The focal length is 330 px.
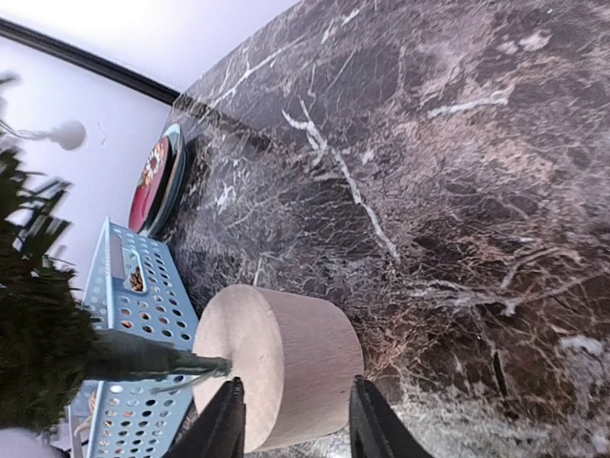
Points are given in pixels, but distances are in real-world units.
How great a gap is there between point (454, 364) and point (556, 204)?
0.233 feet

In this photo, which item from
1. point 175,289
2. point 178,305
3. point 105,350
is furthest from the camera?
point 175,289

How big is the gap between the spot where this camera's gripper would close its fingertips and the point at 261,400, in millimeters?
25

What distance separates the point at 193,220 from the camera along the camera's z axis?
1.102 ft

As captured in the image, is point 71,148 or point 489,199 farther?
point 71,148

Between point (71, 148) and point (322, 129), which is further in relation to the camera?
point (71, 148)

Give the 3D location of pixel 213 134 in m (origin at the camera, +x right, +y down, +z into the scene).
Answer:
(-0.099, -0.114, 0.370)

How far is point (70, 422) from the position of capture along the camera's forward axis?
12.36 inches

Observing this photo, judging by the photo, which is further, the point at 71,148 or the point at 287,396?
the point at 71,148

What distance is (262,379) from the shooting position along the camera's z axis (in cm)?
11.4

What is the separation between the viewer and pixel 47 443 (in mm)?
368

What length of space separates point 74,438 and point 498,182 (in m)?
0.502

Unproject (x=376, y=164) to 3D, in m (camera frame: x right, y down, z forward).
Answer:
(0.042, -0.034, 0.166)

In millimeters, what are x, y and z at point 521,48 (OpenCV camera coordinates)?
(106, -85, 112)

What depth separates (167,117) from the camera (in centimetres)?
68.2

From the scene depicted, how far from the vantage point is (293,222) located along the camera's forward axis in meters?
0.206

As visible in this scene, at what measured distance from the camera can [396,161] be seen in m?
0.157

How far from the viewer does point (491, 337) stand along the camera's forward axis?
0.100 meters

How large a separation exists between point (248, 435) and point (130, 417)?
16.2 cm

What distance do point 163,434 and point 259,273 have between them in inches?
7.09

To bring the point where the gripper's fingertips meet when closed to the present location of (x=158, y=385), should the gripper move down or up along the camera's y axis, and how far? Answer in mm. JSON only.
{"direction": "down", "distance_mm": 65}

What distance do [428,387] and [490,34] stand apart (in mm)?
170

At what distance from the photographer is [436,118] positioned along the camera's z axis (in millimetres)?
144

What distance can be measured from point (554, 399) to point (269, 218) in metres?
0.196

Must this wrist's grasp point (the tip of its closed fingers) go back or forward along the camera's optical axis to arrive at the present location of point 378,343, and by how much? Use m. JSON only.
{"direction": "forward", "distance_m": 0.043}

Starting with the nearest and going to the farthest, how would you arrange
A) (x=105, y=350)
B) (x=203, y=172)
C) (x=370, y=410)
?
(x=370, y=410), (x=105, y=350), (x=203, y=172)

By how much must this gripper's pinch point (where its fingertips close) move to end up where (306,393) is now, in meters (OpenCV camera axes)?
(0.003, 0.010, 0.019)
